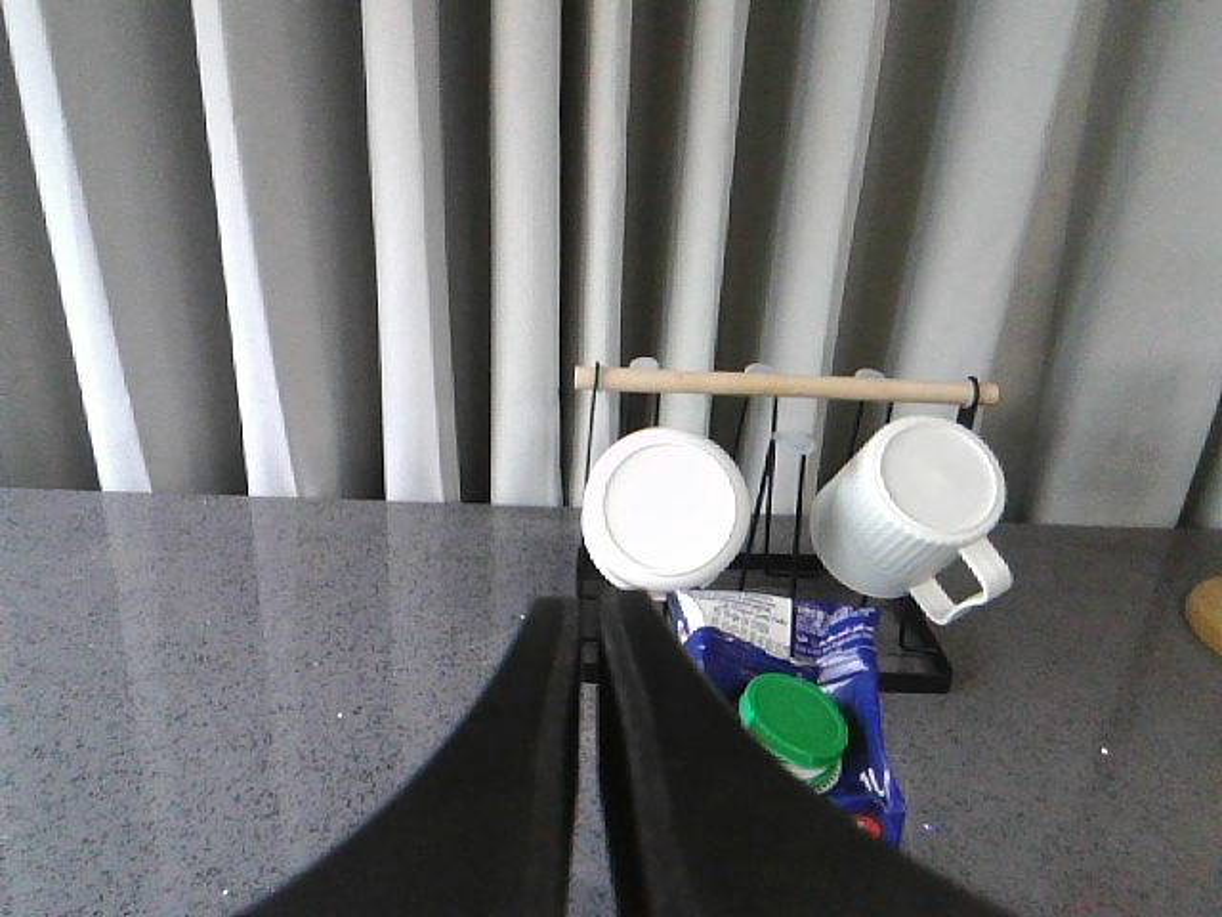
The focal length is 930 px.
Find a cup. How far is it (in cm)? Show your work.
Location: (913, 505)
Edge pixels: (854, 455), (996, 597)
Size in the image = √((996 - 854)² + (597 - 455)²) = 201 px
True size ≈ 10.0 cm
Distance from the camera = focal length × true size / size in the image = 930 × 10.0 / 201 = 46.3 cm
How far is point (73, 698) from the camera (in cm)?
52.7
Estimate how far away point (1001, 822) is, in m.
0.476
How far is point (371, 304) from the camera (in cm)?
70.6
